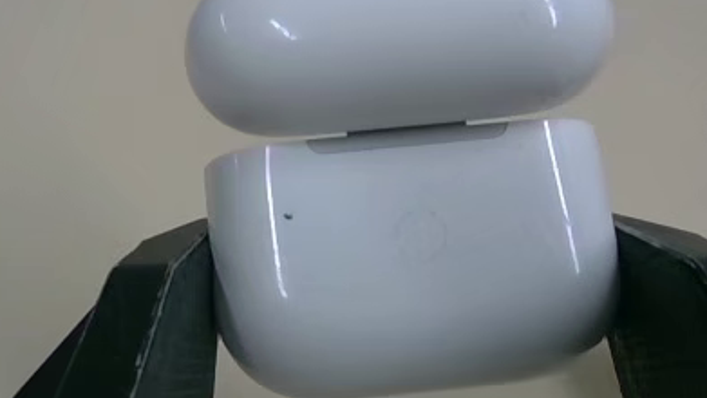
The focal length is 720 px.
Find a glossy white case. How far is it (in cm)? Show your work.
Pixel: (442, 255)
Edges: (217, 280), (614, 238)
Size in pixels = sqrt((614 - 217)^2 + (280 - 238)^2) = 399 px
Physical size ≈ 4.9 cm
Distance from the camera = focal length * physical size / size in pixels = 720 * 4.9 / 399 = 8.8 cm
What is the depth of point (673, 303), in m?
0.075
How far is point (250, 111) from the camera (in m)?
0.084
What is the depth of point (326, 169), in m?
0.088
